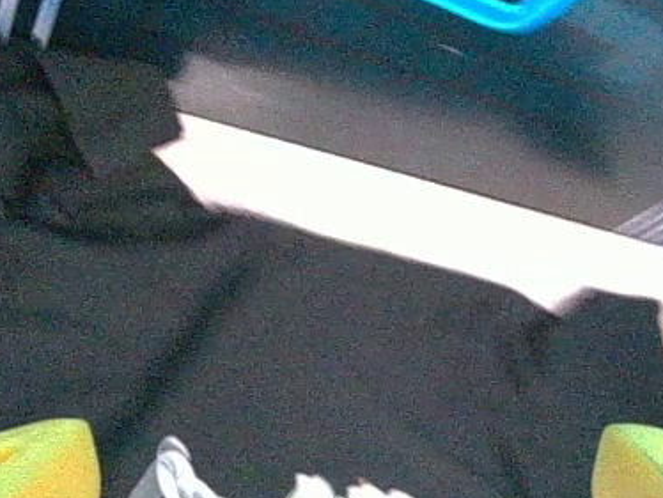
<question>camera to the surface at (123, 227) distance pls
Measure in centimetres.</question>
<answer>The depth is 36.0 cm.</answer>
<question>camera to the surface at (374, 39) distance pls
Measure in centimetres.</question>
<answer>The depth is 38.0 cm.</answer>
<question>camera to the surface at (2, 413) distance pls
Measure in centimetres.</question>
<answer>The depth is 29.5 cm.</answer>
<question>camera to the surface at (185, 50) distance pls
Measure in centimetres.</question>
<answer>The depth is 37.4 cm.</answer>
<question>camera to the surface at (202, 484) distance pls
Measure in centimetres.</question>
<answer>The depth is 33.0 cm.</answer>
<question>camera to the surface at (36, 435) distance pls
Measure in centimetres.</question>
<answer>The depth is 8.6 cm.</answer>
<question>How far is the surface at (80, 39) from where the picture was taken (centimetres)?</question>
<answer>Its depth is about 36.2 cm.</answer>
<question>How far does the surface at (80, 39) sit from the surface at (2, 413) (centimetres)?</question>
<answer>Looks like 19.3 cm.</answer>
